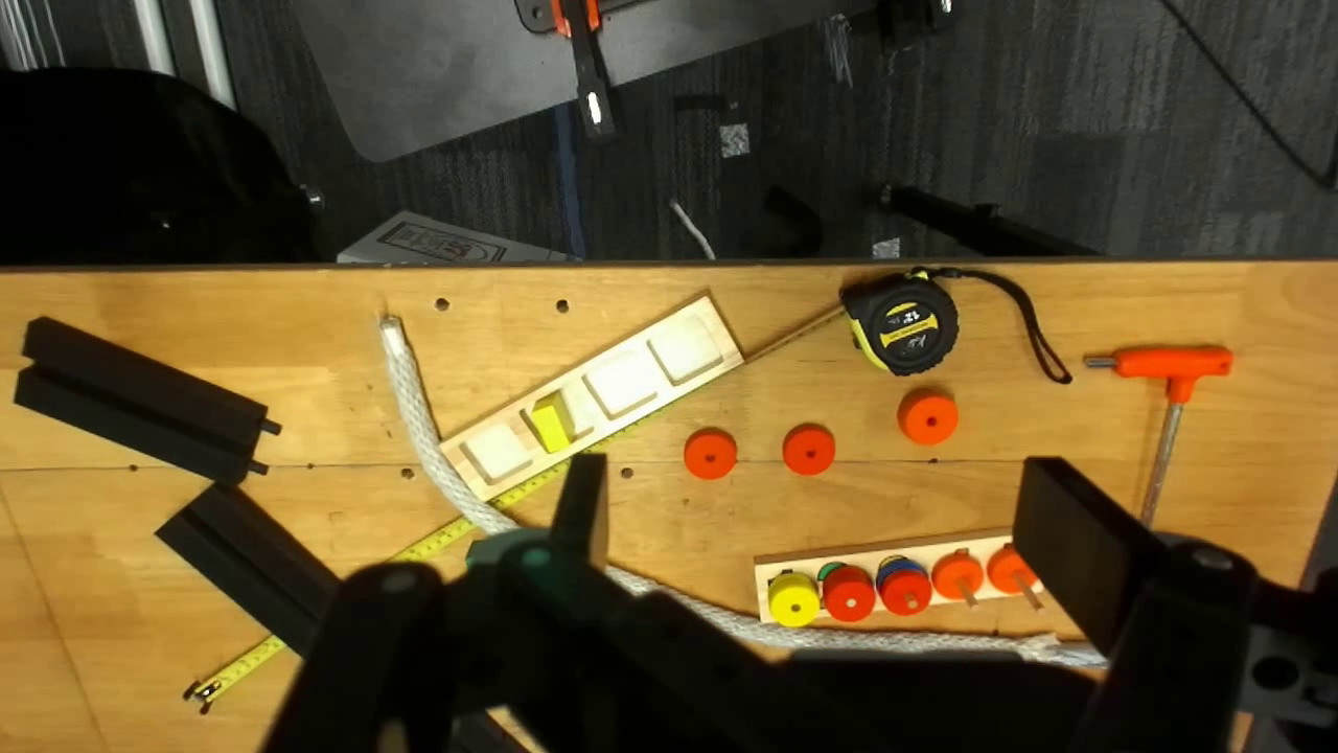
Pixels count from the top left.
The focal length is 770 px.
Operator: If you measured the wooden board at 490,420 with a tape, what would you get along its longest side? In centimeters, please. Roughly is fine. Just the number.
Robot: 22
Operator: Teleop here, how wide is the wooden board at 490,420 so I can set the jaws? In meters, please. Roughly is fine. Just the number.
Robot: 0.05
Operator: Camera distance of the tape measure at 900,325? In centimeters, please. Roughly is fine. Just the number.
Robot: 47
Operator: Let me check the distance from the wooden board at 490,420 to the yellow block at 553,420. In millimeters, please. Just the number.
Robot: 44
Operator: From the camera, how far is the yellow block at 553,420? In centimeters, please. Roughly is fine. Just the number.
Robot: 53
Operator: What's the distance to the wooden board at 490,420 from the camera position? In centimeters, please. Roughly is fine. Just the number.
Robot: 53
